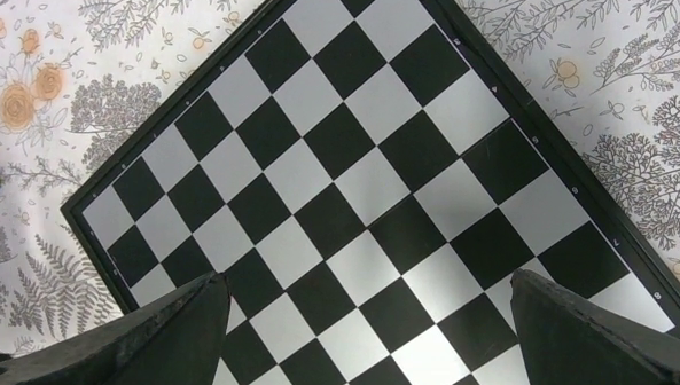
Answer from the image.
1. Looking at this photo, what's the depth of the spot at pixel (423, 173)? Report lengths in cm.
29.6 centimeters
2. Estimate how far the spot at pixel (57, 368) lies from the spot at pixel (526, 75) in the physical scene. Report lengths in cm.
28.5 centimeters
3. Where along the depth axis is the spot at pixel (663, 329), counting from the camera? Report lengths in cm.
25.0 centimeters
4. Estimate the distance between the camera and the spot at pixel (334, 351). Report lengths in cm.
31.7 centimeters
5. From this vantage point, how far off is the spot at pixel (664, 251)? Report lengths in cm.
26.7 centimeters
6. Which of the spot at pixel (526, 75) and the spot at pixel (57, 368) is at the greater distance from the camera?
the spot at pixel (526, 75)
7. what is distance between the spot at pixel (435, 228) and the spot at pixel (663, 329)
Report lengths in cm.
13.4 centimeters
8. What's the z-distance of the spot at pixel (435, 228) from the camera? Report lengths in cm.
29.4 centimeters
